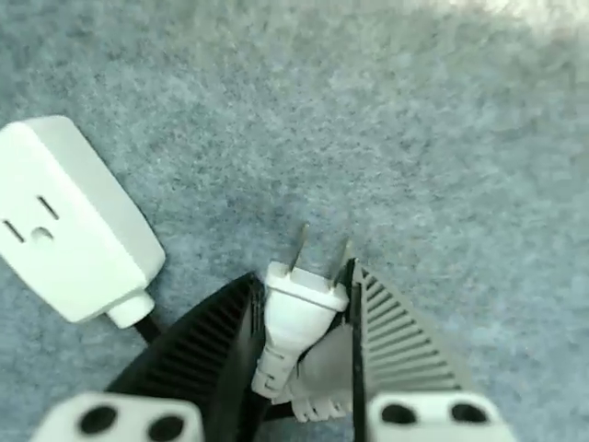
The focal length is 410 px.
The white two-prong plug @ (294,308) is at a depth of 0.111 m.
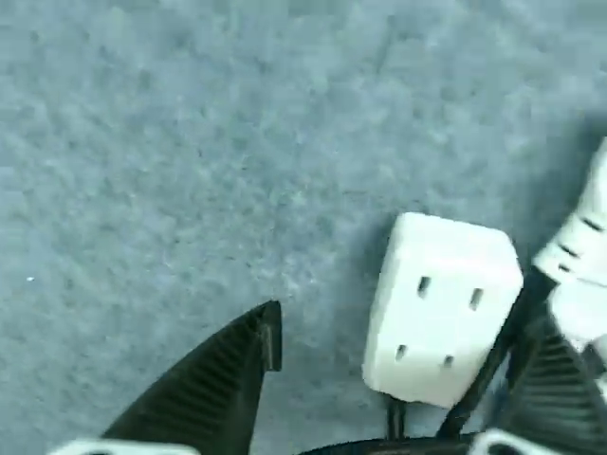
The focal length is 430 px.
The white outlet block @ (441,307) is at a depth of 0.099 m.
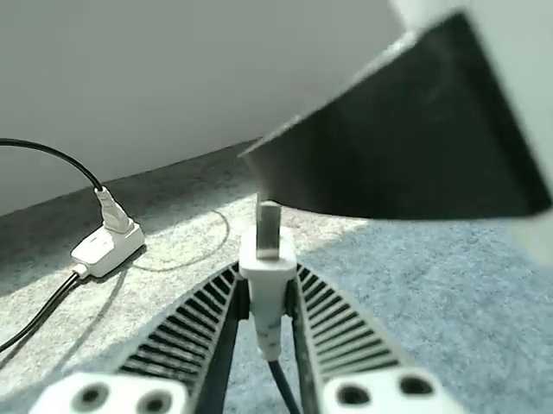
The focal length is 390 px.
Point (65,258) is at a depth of 0.314 m.
